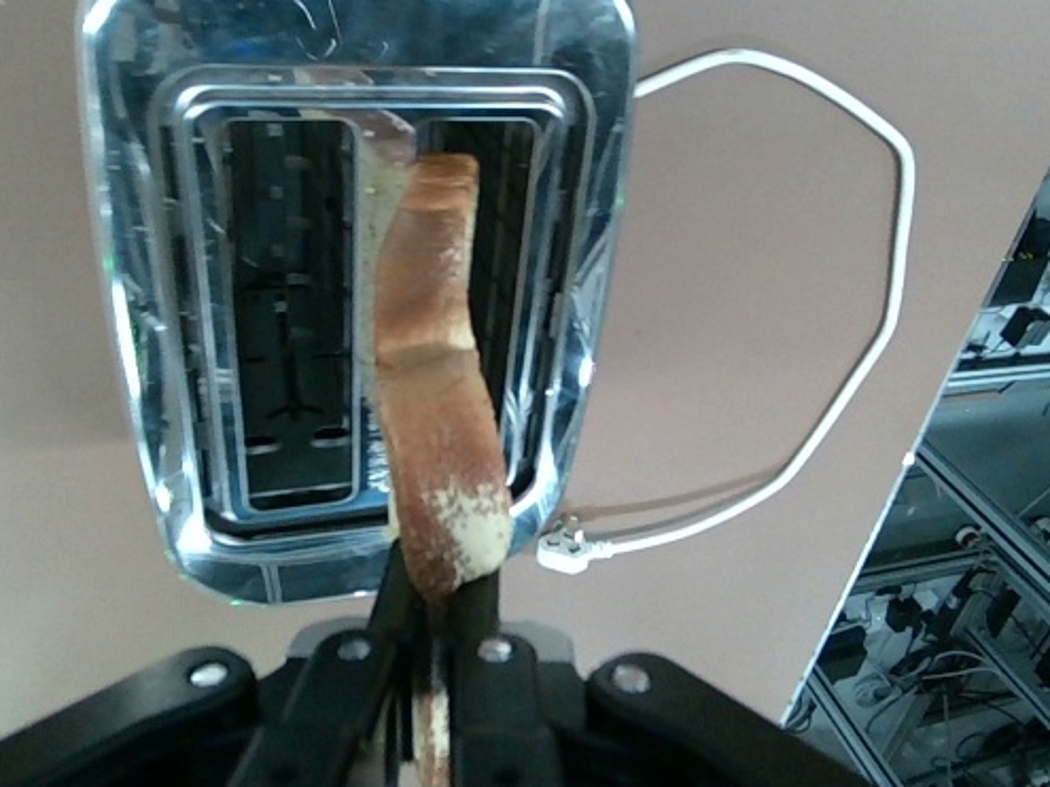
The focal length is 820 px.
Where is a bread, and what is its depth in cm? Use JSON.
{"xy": [435, 412], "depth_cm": 13.9}
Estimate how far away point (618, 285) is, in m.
0.504
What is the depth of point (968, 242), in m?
0.570
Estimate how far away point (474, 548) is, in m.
0.135
